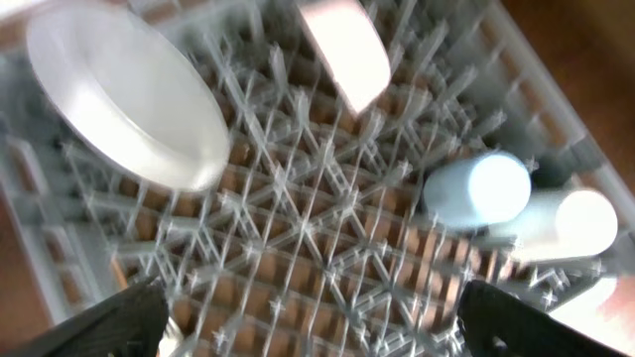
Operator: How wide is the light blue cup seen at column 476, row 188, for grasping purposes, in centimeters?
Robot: 6.2 centimeters
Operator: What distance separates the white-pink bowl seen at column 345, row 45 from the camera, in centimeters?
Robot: 28.2 centimeters
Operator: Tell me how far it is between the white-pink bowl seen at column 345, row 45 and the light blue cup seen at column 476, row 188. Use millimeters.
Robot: 170 millimeters
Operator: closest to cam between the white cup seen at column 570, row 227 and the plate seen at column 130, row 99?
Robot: the plate
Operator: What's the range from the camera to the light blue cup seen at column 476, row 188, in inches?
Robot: 11.1 inches
